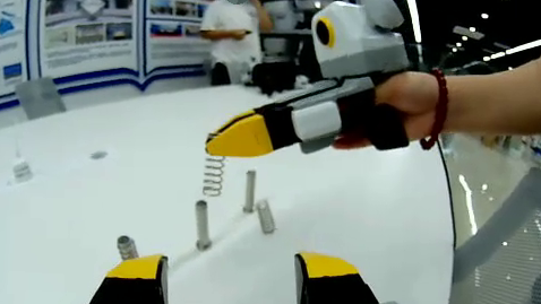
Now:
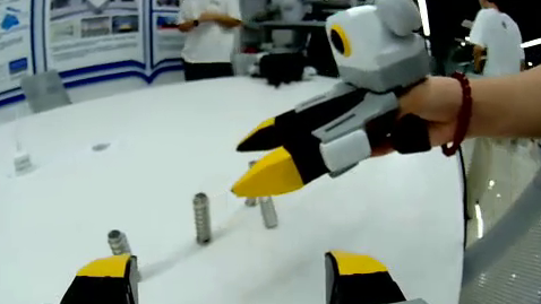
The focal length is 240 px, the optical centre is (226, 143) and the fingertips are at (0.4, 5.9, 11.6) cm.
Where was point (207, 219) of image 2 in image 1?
[207, 226]
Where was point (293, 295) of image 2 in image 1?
[291, 295]
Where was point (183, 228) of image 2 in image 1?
[185, 234]
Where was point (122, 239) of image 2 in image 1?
[131, 244]
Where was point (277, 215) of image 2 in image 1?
[274, 221]
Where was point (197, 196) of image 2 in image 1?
[198, 203]
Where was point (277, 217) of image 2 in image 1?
[274, 222]
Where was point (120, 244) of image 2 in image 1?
[129, 249]
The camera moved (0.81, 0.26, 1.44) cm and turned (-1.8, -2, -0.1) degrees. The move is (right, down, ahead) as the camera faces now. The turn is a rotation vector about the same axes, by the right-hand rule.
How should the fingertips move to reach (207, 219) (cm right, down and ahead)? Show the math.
Match in image 1: (207, 226)
Lens distortion: small
Without the rotation = (207, 226) rotated by (1.8, 2, 0.1) degrees = (215, 217)
Shift in x = 215 - 207 = 8 px, too small to triangulate
Depth by eye: about 22.1 cm
Right of the camera: about -1.8 cm
Down from the camera: about 7.3 cm
Offset = (right, down, depth) - fingertips = (-1.8, 7.3, 22.1) - (0.4, 5.9, 11.6) = (-2.2, 1.4, 10.5) cm
Would the fingertips close on that exact spot? no
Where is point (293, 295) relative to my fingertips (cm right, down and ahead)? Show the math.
Match in image 1: (291, 295)
Lens distortion: too large to triangulate
Depth by eye: about 16.8 cm
Right of the camera: about 5.7 cm
Down from the camera: about 12.9 cm
Offset = (right, down, depth) - fingertips = (5.7, 12.9, 16.8) - (0.4, 5.9, 11.6) = (5.3, 7.0, 5.2) cm
Would the fingertips close on that exact spot? no
